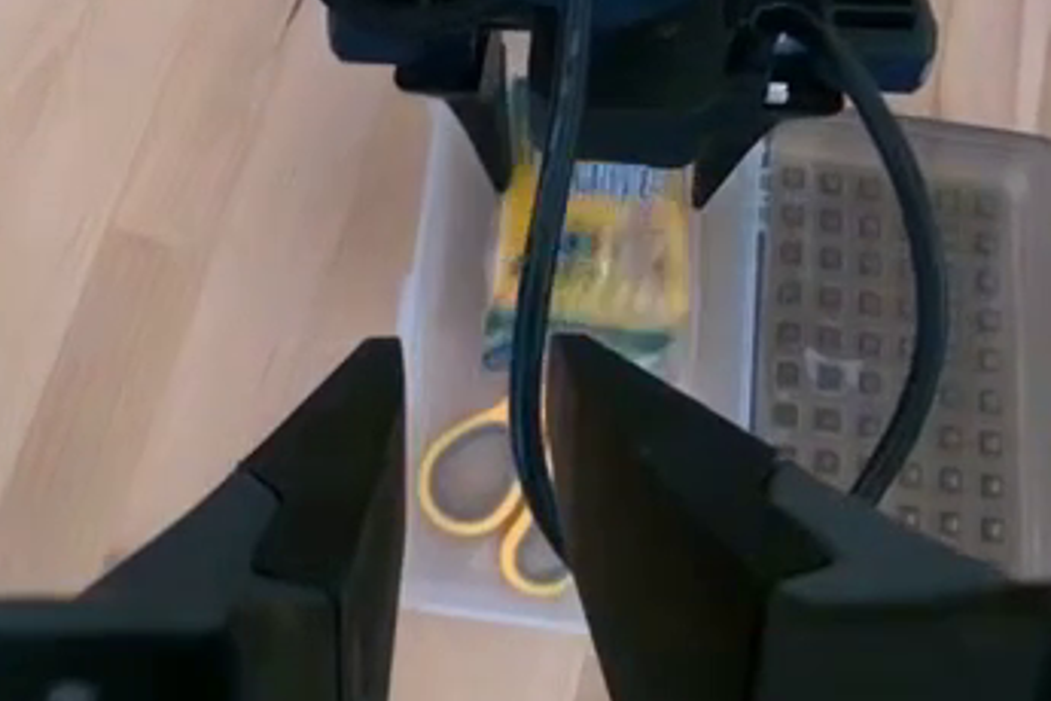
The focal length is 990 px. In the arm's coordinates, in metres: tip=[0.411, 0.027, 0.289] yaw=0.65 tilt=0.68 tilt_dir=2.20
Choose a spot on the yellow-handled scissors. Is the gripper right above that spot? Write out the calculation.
Yellow-handled scissors: at (467, 480)
Going straight down, the gripper lands at: (398, 511)
Gap right in the image ≈ 0.028 m
Gap up in the image ≈ 0.012 m
Image right, in the arm's axes = (cos(yaw), sin(yaw)) = (cos(0.65), sin(0.65)) = (0.796, 0.605)
Image up, in the arm's axes = (-sin(yaw), cos(yaw)) = (-0.605, 0.796)
Move = gap right · image right + gap up · image up = 0.028 · (0.796, 0.605) + 0.012 · (-0.605, 0.796) = (0.015, 0.026) m
Goal = tip + move = (0.411, 0.027) + (0.015, 0.026) = (0.426, 0.053) m
Distance to move = √(0.015² + 0.026²) = 0.030 m
Lined up (within 0.02 m)? 0.030 ≥ 0.02, so no
